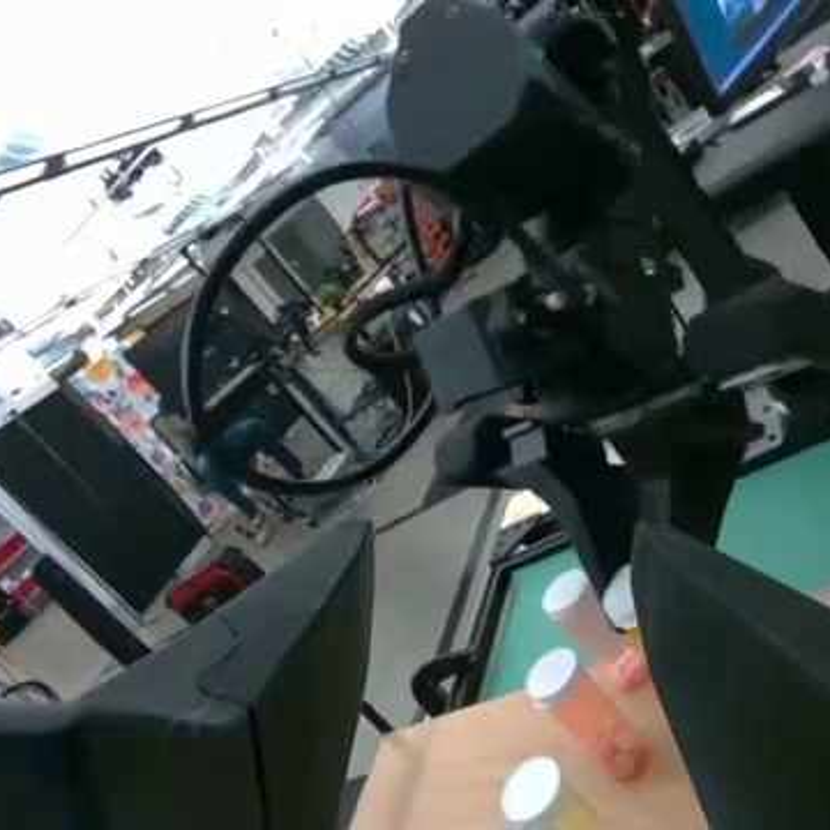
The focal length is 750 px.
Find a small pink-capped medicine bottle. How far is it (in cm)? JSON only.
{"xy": [561, 688], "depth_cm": 31.4}
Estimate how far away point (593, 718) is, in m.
0.323
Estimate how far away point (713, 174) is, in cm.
103.2
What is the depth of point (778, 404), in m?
0.704
